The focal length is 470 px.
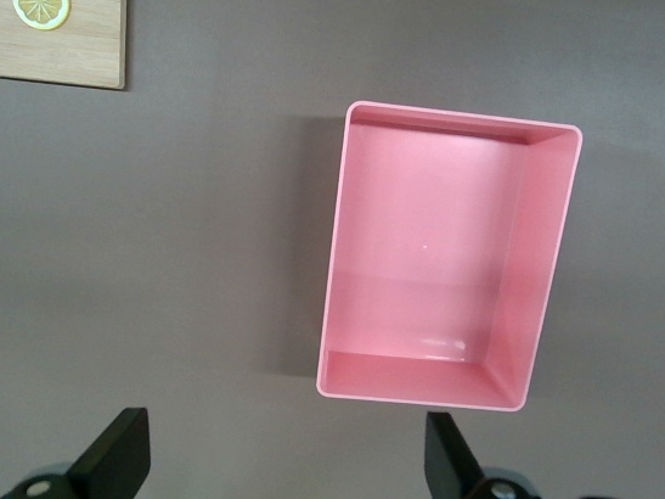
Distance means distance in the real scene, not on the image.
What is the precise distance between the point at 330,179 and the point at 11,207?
0.391 m

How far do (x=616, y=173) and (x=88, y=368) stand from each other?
72.2 cm

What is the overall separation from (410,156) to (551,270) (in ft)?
0.673

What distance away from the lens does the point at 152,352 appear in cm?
61.1

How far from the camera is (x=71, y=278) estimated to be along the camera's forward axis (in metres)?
0.585

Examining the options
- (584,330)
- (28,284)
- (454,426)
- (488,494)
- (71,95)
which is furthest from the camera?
(584,330)

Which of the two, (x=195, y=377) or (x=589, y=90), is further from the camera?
(x=195, y=377)

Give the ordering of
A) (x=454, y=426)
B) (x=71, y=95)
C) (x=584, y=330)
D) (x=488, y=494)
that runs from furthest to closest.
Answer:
(x=584, y=330) → (x=71, y=95) → (x=454, y=426) → (x=488, y=494)

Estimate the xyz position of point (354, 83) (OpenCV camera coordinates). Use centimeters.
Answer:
(2.5, -19.4, 55.0)

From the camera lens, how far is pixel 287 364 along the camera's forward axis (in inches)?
24.53

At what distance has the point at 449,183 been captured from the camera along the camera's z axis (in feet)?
1.901

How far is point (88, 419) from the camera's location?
628 mm

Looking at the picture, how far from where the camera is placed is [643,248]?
1.997ft

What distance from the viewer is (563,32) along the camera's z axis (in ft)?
1.796

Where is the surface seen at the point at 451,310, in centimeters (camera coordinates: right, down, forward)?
(15.5, 8.0, 61.6)

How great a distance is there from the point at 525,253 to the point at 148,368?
0.499 meters

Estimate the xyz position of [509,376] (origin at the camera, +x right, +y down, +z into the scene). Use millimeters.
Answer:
(214, 154, 571)

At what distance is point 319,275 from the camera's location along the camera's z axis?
0.598m

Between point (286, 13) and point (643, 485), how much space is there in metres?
0.806

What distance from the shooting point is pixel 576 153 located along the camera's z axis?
478 mm

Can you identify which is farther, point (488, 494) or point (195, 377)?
point (195, 377)

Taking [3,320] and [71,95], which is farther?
[3,320]

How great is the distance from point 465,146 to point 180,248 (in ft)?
1.217
